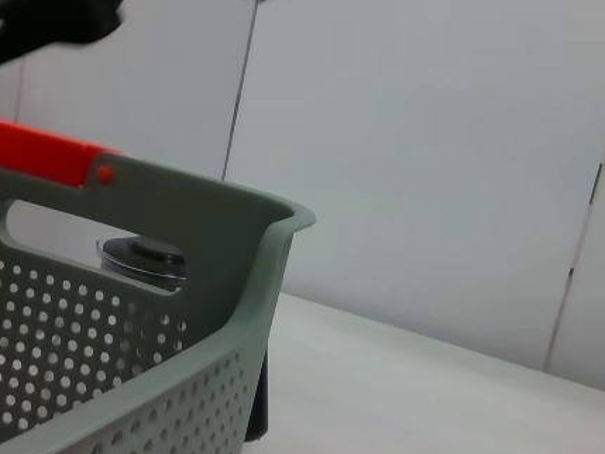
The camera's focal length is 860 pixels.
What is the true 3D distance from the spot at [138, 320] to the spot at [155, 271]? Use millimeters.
85
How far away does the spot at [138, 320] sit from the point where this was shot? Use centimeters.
43.0
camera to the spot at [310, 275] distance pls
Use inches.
37.4
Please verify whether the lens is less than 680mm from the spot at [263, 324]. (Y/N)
Y
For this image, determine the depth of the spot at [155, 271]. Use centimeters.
51.2
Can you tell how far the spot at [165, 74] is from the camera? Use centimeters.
93.1
